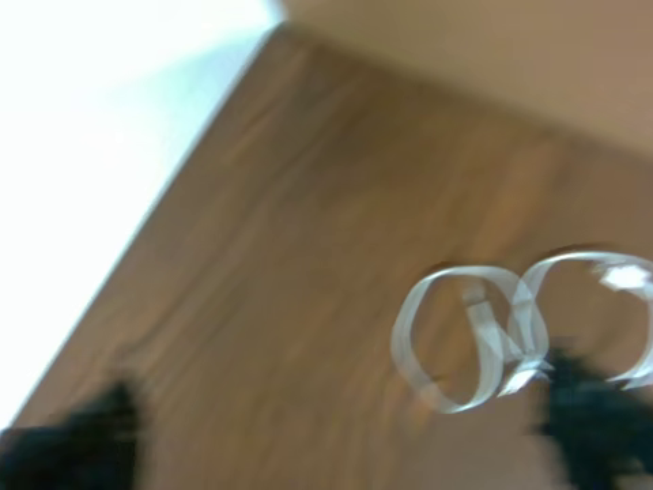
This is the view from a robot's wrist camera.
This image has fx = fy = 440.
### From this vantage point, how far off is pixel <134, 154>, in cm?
43.5 cm

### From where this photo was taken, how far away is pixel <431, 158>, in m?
0.389 m

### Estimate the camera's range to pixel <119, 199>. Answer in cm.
44.8 cm

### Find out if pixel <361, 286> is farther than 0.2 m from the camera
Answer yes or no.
Yes

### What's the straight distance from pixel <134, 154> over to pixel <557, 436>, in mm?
439 mm

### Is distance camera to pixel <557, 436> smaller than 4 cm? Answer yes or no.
No

